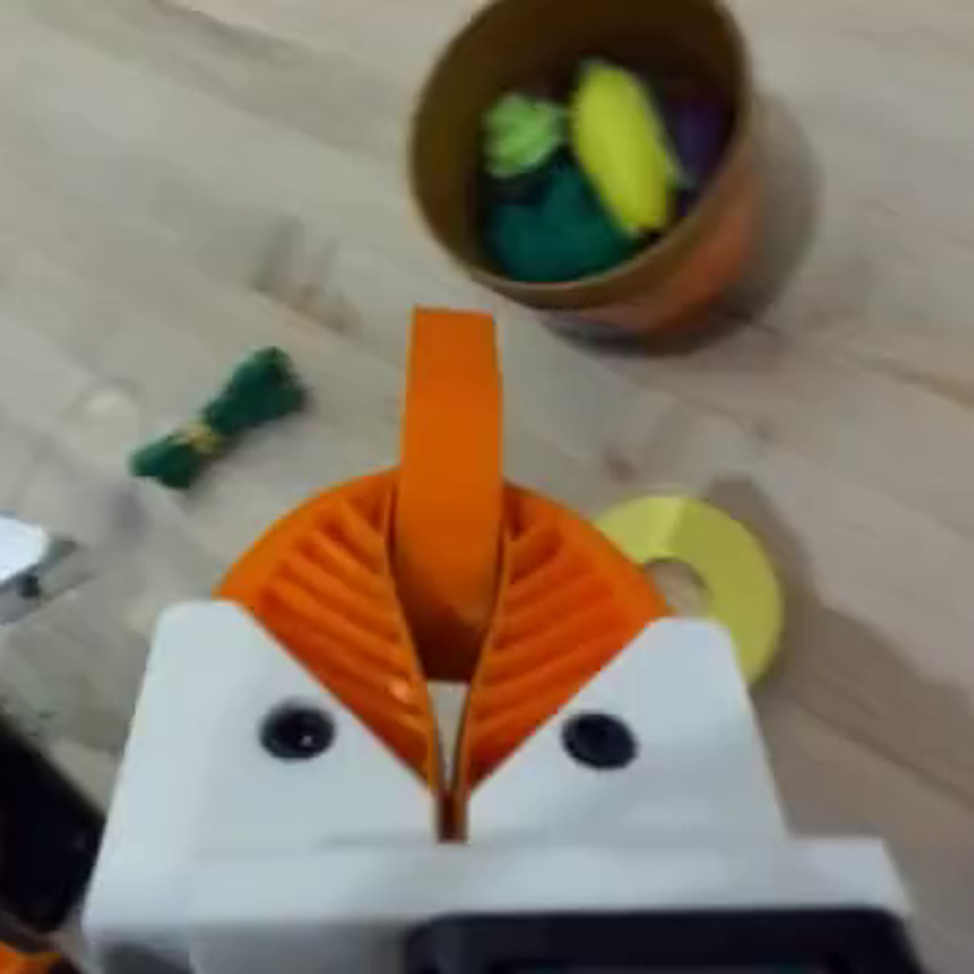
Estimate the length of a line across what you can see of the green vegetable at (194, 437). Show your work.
Physical size ≈ 10.2 cm
Edges: (137, 476), (294, 370)
Size in the image = sqrt((294 - 137)^2 + (476 - 370)^2) = 189 px
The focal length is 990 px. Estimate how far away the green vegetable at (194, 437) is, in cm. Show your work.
Depth = focal length * physical size / size in the image = 990 * 10.2 / 189 = 53.4 cm
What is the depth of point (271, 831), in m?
0.118
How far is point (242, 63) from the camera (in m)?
0.602
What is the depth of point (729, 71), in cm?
39.4
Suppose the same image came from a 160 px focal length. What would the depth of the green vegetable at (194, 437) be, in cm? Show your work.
Depth = focal length * physical size / size in the image = 160 * 10.2 / 189 = 8.6 cm
